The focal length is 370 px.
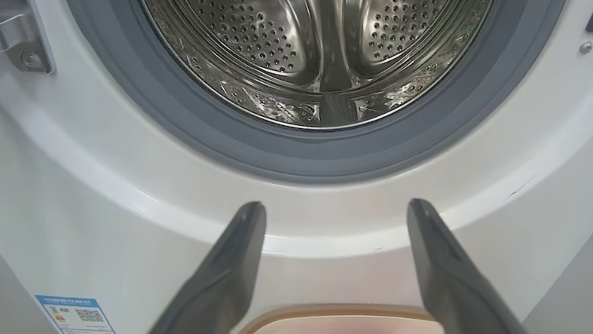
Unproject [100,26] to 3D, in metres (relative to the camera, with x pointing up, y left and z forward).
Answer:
(0.095, 0.132, 0.256)

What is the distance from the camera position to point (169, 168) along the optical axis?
0.331 metres

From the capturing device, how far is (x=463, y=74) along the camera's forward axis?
284mm

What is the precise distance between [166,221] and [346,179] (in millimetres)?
169

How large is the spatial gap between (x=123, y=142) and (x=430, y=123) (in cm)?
25.4

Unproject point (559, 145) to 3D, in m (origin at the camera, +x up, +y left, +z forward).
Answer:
(0.018, -0.220, 0.283)

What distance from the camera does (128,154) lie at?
323 mm

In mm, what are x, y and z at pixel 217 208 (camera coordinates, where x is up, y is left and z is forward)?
(-39, 73, 358)

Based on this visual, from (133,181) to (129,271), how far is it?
0.115 meters

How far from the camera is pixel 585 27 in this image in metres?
0.233

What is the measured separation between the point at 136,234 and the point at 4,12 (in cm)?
20.3

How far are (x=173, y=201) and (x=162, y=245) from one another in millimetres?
49

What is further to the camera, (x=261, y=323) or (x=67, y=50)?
(x=261, y=323)

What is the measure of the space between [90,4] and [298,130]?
0.619 ft

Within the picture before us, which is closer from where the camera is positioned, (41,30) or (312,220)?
(41,30)

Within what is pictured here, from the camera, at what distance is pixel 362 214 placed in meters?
0.358

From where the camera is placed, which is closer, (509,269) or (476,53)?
(476,53)

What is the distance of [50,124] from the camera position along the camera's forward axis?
30.3cm

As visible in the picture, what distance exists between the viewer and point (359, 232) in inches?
14.58

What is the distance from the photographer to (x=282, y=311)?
415 mm

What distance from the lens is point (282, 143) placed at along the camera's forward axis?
13.30 inches
